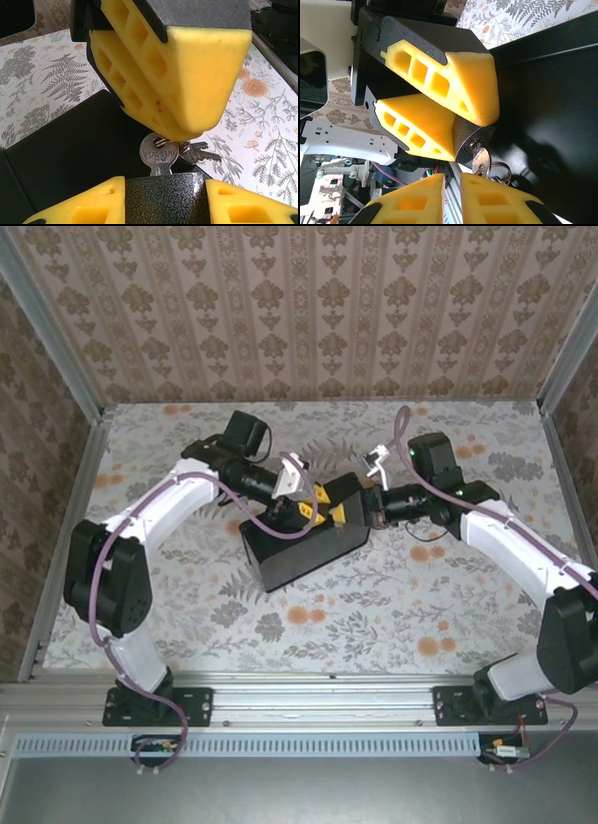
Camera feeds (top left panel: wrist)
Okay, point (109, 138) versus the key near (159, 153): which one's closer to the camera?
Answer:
The key near (159, 153) is nearer.
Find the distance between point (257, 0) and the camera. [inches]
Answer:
20.9 inches.
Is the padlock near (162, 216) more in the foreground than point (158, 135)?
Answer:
yes
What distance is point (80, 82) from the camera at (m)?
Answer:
Somewhere near 0.466 meters.
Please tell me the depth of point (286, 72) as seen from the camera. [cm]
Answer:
38.5 centimeters, roughly.
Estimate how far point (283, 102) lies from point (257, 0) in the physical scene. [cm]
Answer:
Around 31.0 centimeters, point to point.
